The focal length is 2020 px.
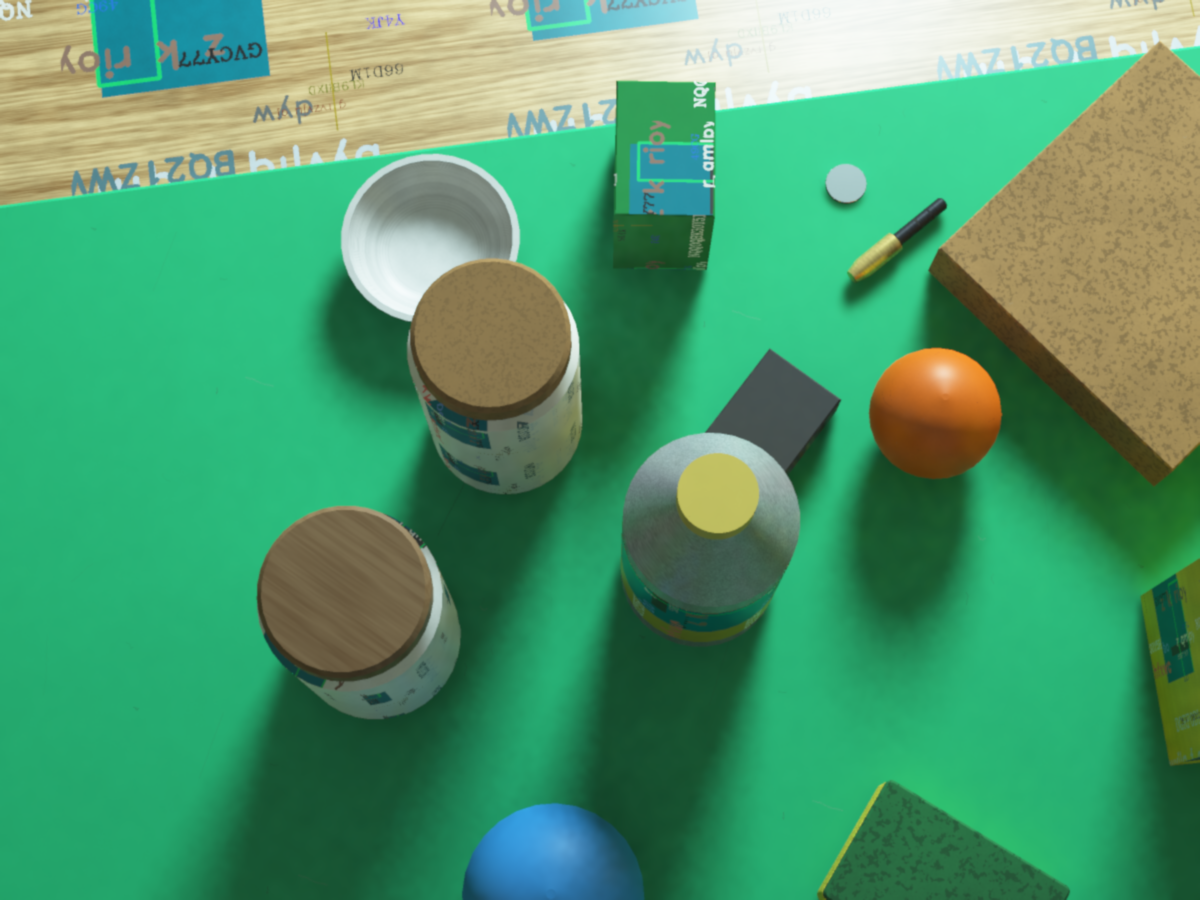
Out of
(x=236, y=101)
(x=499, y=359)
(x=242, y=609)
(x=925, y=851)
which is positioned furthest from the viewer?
(x=236, y=101)

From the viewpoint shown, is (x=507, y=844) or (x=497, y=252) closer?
(x=507, y=844)

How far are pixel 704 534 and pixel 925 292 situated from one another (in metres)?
0.234

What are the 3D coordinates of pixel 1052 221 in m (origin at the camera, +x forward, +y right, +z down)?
(0.898, 0.201, -0.101)

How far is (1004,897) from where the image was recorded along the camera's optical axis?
831 millimetres

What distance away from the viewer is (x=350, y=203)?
2.988 feet

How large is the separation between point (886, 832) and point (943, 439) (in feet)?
0.544

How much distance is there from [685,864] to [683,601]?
0.145 meters

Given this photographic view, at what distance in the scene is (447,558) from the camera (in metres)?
0.895

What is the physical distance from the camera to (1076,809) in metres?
0.869

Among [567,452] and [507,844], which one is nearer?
[507,844]

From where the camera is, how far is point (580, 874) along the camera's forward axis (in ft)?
2.601

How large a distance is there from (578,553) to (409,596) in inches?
5.79

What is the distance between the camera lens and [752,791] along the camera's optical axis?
871mm

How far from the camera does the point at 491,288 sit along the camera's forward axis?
2.553 feet

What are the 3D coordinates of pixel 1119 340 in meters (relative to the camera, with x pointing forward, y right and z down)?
(0.885, 0.227, -0.048)

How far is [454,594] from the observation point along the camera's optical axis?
35.08 inches
